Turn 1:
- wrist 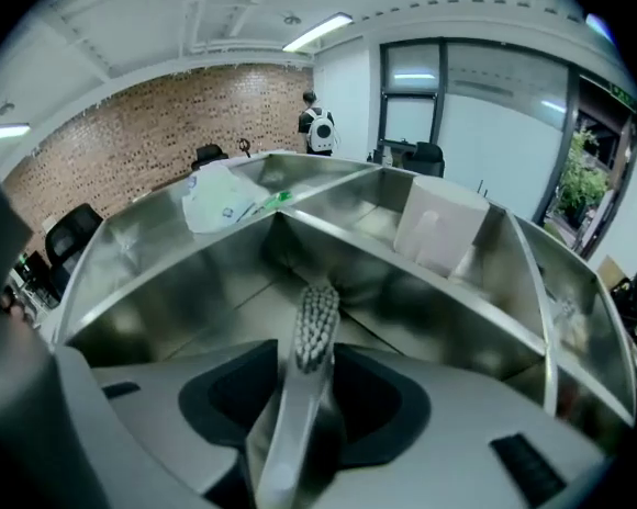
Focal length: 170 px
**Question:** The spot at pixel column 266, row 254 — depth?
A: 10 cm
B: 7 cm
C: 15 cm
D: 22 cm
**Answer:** C

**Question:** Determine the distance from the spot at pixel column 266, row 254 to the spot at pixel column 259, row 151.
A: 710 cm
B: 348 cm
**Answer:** B

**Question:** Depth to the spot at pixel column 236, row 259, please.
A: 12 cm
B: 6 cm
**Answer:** A

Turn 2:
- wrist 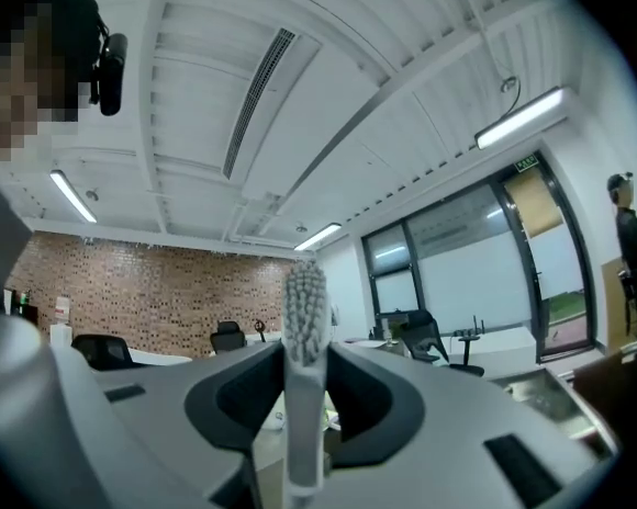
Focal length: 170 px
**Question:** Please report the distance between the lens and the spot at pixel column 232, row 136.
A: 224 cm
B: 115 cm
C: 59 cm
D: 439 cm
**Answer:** B

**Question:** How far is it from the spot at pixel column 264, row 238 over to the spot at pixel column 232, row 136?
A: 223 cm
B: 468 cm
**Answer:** A

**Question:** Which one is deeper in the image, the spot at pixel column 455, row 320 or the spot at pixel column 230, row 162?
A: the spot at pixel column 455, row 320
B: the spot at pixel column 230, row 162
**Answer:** A

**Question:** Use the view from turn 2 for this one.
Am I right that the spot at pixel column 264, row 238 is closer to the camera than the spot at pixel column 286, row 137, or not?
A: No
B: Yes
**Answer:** A

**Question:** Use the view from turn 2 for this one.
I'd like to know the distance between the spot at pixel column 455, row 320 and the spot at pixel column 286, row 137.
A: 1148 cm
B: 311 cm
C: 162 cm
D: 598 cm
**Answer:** B

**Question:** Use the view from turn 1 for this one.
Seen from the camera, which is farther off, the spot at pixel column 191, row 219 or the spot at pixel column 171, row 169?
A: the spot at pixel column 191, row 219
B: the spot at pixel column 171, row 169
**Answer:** B

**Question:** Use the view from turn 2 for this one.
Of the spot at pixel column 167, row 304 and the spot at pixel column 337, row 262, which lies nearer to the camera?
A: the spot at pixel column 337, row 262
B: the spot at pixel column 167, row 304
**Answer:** B

